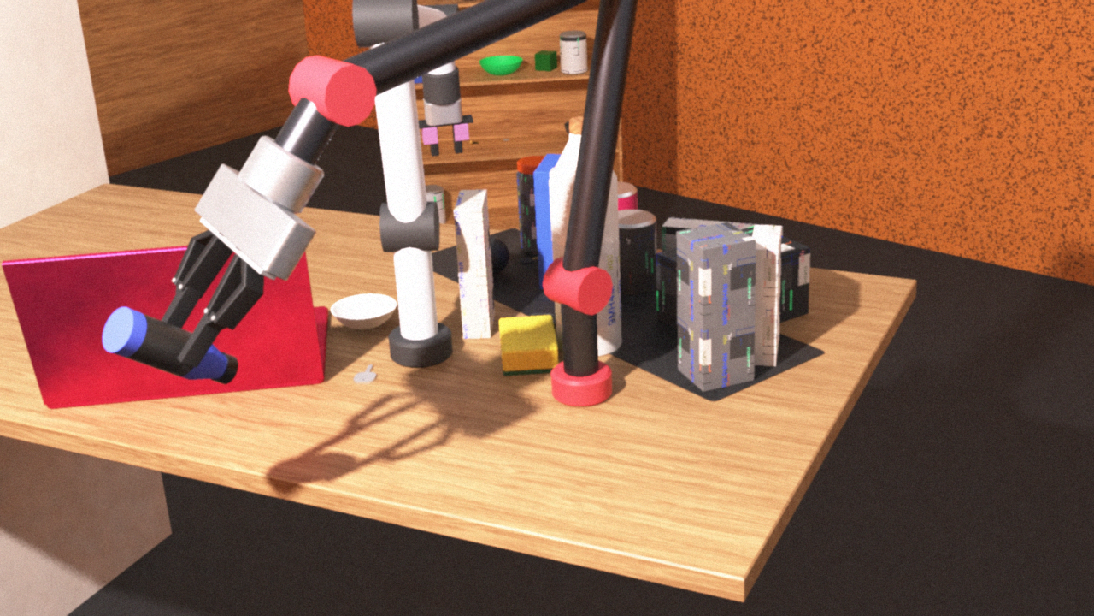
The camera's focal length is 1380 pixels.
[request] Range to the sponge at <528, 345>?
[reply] 1.80m
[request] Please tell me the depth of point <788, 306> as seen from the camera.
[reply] 1.91m
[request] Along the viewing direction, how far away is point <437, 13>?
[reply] 2.01m
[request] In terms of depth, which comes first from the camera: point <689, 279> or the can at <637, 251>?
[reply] point <689, 279>
